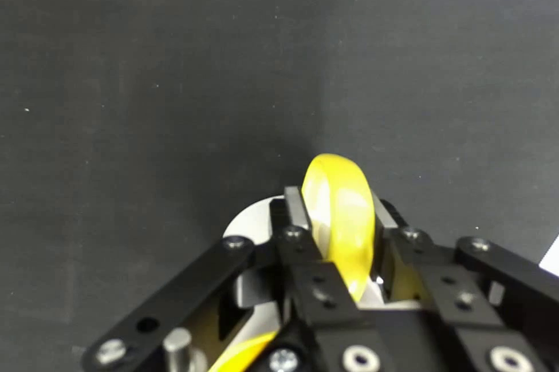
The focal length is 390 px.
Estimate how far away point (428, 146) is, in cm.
20.2
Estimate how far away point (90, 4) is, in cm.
17.8
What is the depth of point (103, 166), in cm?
20.9
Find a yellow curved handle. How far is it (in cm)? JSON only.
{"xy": [337, 190], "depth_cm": 14.2}
